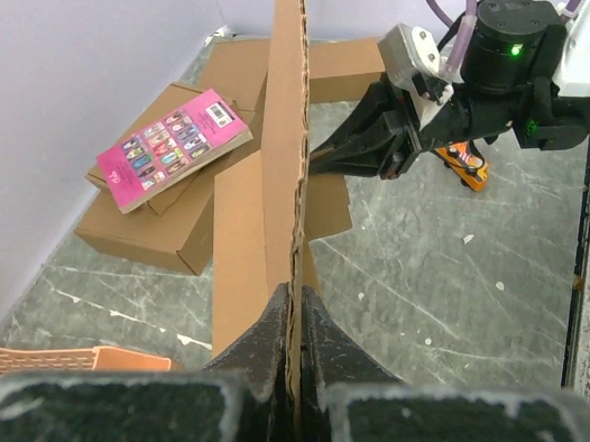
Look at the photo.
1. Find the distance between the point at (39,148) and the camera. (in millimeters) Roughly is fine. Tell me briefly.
661 millimeters.
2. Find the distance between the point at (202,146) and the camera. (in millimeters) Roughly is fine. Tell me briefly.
594 millimeters.
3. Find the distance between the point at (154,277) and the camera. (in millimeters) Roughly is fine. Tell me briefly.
617 millimeters.
